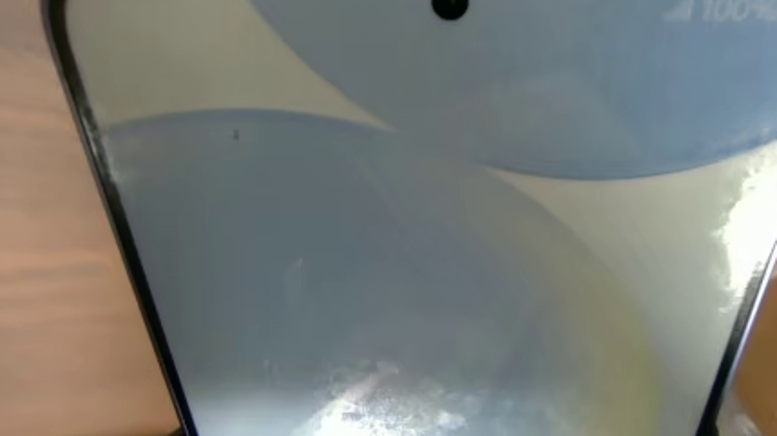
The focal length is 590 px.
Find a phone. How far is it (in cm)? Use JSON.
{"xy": [450, 142], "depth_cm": 6.0}
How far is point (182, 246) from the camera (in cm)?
6.7
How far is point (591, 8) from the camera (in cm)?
5.4
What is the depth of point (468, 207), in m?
0.064
